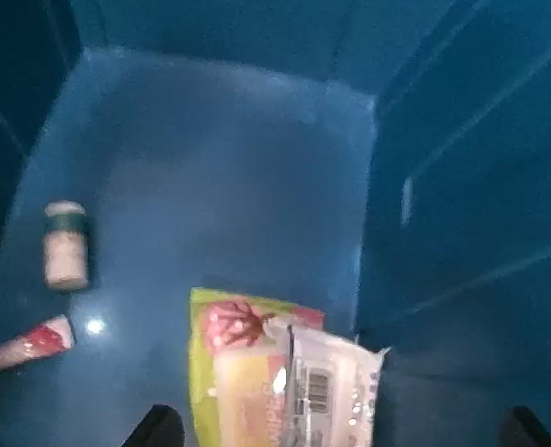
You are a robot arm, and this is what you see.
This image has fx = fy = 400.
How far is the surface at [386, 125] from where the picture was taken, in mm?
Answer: around 354 mm
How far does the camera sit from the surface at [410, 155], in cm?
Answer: around 28.2 cm
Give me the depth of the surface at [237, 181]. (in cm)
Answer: around 34.3 cm
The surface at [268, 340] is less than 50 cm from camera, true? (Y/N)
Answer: Y
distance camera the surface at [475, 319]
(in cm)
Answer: around 16.1 cm
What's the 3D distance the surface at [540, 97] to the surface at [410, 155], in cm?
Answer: around 13.9 cm
